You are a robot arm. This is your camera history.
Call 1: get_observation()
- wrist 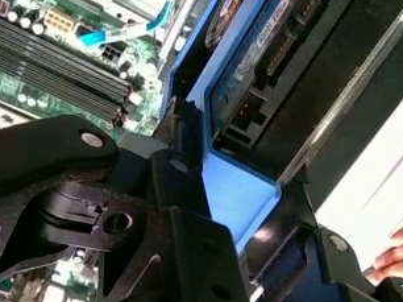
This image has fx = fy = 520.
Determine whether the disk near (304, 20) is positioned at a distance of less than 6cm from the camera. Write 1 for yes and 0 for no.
0
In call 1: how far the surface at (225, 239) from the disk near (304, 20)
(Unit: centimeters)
6.5
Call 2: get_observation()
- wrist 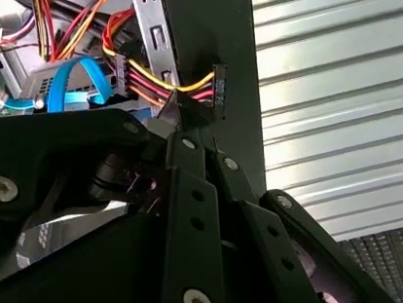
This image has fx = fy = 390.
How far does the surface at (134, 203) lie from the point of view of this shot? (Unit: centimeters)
10.9
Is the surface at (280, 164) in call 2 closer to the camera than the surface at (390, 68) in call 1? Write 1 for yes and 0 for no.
0
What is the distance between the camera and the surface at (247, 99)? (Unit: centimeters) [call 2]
19.4
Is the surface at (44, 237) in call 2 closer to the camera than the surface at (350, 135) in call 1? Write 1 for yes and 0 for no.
0
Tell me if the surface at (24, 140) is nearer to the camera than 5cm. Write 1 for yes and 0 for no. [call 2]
0
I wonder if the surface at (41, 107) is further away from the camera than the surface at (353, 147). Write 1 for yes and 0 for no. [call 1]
1
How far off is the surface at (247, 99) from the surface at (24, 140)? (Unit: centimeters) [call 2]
12.9
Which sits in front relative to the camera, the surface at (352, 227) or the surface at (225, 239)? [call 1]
surface at (225, 239)
